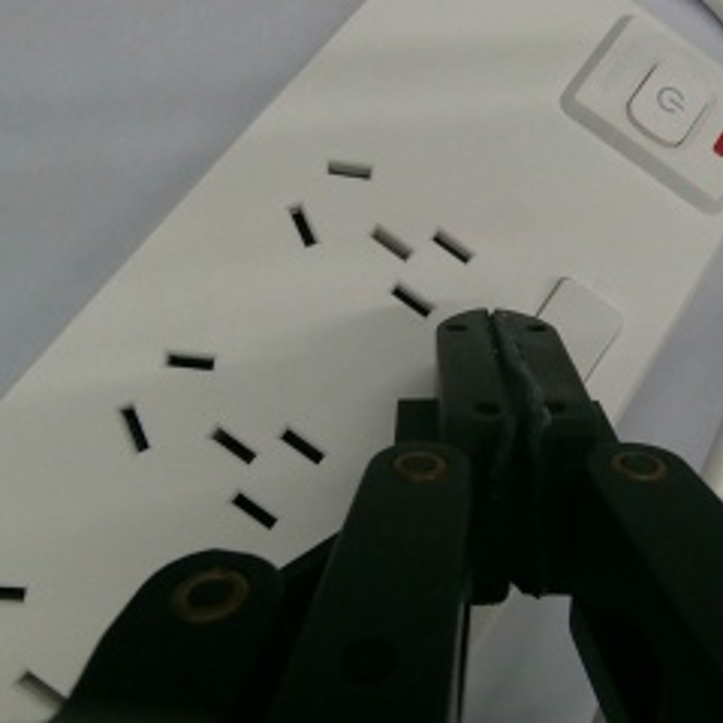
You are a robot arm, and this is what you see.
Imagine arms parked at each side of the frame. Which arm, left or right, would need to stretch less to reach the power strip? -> right
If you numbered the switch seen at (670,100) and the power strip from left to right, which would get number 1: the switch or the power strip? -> the power strip
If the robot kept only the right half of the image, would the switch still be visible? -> yes
